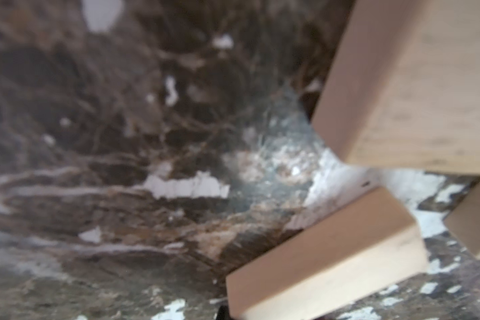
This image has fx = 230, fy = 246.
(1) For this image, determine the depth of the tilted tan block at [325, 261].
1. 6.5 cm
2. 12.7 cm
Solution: 1
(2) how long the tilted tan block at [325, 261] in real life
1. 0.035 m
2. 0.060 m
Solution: 2
